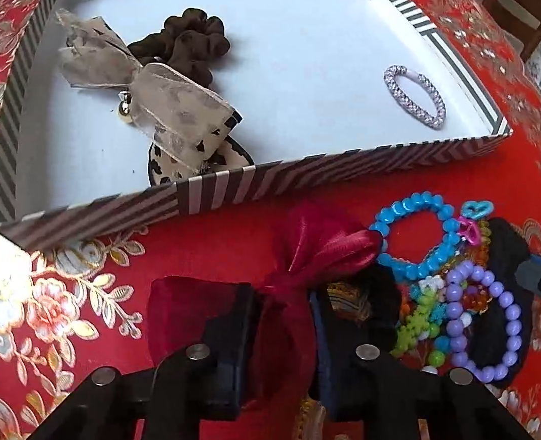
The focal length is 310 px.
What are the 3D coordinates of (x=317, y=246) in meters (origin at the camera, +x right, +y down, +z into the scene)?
(0.017, 0.010, 0.114)

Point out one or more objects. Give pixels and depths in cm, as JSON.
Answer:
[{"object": "red bow", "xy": [309, 259], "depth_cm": 11.4}, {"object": "striped box", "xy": [234, 188], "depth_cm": 12.7}, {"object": "red tablecloth", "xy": [32, 294], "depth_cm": 11.1}]

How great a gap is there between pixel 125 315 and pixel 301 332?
0.250 feet

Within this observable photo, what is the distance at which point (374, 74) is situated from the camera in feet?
0.703

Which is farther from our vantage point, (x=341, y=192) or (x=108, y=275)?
(x=341, y=192)

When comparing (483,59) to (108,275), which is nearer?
(108,275)

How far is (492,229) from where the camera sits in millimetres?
175

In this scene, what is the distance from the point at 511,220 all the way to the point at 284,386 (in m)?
0.227

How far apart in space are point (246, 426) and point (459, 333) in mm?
111

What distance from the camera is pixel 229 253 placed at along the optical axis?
0.142 meters

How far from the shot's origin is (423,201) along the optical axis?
172 mm

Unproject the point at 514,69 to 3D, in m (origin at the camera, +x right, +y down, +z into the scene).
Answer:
(0.400, -0.250, 0.350)

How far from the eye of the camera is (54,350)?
10.6cm

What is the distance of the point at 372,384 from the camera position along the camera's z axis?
0.221 ft

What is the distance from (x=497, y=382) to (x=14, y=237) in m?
0.259

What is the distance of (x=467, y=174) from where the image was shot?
204 mm

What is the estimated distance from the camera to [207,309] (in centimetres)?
11.8

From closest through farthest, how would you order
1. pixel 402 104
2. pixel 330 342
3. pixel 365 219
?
pixel 330 342 → pixel 365 219 → pixel 402 104
